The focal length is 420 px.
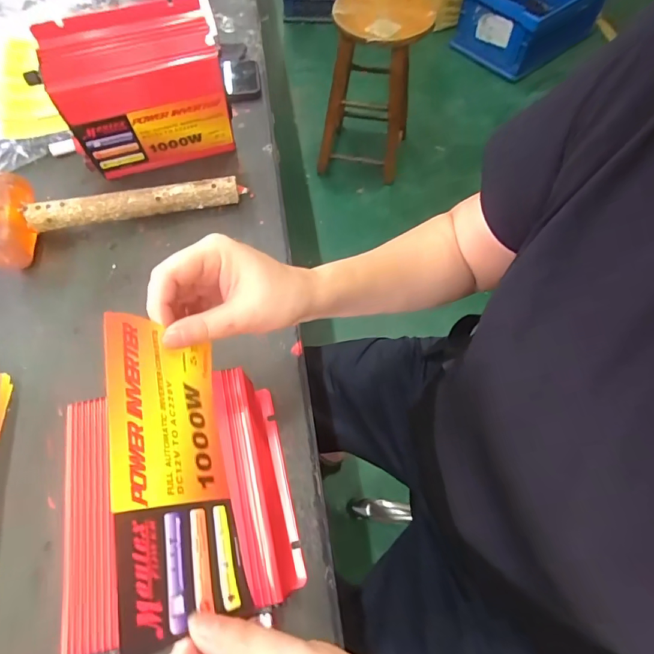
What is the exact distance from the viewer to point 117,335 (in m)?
0.23

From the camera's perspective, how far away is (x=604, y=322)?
222mm

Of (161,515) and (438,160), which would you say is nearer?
(161,515)

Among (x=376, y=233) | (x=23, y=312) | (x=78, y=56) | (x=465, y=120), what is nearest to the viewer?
(x=78, y=56)

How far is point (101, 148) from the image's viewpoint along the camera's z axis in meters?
0.46

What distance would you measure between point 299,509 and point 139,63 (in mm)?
442

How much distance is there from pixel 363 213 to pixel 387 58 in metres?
0.49

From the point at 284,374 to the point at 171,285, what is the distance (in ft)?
0.56

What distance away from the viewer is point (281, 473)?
1.201 feet

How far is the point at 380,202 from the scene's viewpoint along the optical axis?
57.00 inches

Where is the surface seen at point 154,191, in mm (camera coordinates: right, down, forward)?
(-194, -151, 462)

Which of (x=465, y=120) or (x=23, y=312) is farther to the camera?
(x=465, y=120)

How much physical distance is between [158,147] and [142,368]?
0.36 meters

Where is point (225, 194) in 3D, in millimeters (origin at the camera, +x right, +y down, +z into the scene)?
(-118, -152, 479)

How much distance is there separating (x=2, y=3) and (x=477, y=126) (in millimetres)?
1436

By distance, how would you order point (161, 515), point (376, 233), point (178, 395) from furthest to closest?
point (376, 233)
point (178, 395)
point (161, 515)

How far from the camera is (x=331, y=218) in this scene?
4.683 feet

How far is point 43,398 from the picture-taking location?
39.4 cm

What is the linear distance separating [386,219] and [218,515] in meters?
1.32

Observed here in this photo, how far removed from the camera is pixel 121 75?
397 mm

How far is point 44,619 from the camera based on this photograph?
0.31 meters

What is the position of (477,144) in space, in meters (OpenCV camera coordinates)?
(0.530, -0.645, 1.513)
